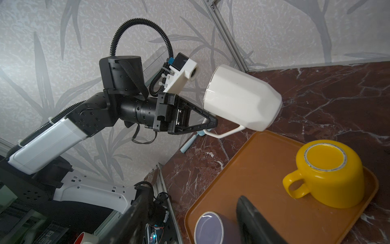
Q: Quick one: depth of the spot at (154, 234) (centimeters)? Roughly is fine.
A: 47
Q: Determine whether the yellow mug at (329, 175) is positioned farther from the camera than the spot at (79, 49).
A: no
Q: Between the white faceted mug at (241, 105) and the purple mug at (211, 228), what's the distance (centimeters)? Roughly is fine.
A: 25
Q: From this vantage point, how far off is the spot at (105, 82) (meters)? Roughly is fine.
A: 0.25
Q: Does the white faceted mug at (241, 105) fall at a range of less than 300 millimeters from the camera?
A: yes
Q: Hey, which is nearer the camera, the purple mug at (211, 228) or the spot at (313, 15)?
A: purple mug at (211, 228)
